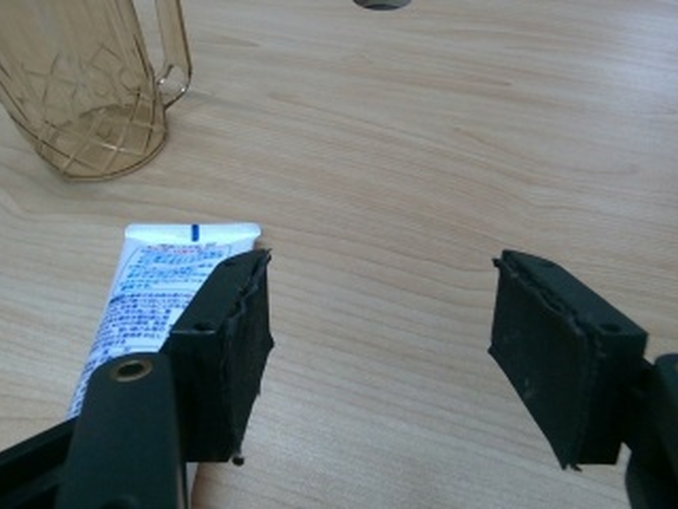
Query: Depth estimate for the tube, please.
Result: It's about 17.7cm away.
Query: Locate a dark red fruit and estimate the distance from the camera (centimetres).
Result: The camera can't see the dark red fruit from here.
